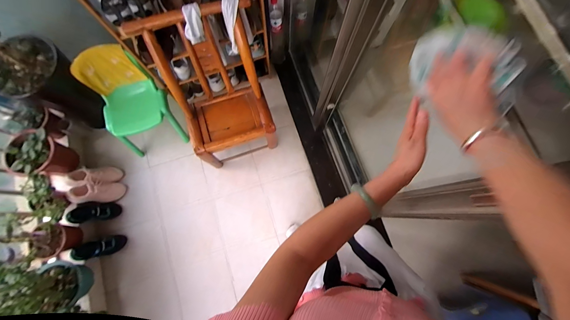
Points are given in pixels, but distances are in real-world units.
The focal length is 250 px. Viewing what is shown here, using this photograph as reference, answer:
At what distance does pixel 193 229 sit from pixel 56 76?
0.955 meters

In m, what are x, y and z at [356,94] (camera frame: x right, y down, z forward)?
(0.438, -0.400, 1.503)

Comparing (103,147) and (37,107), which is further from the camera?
(103,147)

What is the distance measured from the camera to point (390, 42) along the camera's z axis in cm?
126.2

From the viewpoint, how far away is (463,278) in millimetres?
1266

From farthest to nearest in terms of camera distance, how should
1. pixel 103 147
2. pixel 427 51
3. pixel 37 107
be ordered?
pixel 103 147, pixel 37 107, pixel 427 51

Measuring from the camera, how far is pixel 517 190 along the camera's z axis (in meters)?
0.297

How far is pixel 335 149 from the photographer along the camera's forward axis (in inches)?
52.69

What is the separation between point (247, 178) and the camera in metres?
1.445

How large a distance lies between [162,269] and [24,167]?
0.791 m

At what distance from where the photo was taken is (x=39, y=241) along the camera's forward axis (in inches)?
42.57

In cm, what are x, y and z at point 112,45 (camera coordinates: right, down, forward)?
(-75.6, -50.2, 108.0)

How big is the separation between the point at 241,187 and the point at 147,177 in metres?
0.550

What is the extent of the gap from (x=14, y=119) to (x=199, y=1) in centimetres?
105.1

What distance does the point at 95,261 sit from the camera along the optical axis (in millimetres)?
1240

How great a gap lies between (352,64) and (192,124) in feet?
2.482

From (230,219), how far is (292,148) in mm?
543

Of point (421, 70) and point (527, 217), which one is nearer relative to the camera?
point (527, 217)

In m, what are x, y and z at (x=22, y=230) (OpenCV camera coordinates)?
(-1.135, 0.304, 1.064)

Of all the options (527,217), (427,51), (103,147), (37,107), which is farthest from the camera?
(103,147)

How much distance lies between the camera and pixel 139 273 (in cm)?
130.5

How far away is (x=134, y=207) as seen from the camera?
1402 millimetres
